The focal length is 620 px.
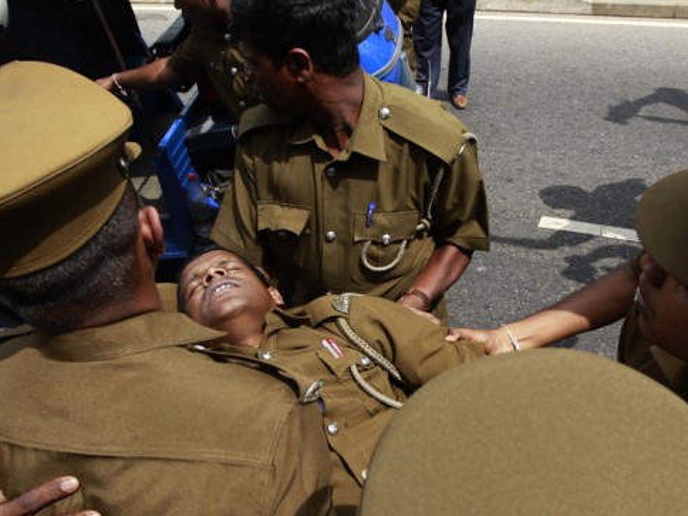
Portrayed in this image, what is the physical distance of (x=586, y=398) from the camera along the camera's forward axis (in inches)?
22.5

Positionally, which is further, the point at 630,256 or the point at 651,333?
the point at 630,256

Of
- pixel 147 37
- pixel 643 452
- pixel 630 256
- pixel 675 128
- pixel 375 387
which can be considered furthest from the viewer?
pixel 147 37

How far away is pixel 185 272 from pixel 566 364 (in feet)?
6.19

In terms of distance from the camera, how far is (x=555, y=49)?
7378mm

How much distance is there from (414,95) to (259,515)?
168 cm

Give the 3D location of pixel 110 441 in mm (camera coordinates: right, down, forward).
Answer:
(-384, 301, 1011)

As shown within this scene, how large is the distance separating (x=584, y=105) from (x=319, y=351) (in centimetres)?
489

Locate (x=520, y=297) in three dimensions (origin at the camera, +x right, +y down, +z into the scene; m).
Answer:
(1.03, 0.23, 3.65)

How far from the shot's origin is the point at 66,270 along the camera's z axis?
1036 millimetres

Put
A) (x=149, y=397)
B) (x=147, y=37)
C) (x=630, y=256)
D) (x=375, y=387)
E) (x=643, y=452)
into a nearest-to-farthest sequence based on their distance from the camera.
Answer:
(x=643, y=452) → (x=149, y=397) → (x=375, y=387) → (x=630, y=256) → (x=147, y=37)

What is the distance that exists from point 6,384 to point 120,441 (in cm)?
30

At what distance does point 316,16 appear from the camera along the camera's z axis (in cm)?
187

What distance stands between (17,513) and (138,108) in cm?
345

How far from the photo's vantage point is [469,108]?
6127 mm

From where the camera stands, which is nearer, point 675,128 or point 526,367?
point 526,367

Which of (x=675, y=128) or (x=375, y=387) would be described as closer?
(x=375, y=387)

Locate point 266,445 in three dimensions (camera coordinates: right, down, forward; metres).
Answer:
(-0.13, 0.31, 1.01)

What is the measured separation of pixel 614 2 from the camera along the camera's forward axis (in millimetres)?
8540

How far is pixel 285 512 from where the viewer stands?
101 centimetres

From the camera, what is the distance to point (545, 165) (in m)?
5.00

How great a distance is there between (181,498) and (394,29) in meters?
3.13

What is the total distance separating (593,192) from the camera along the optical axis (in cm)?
456
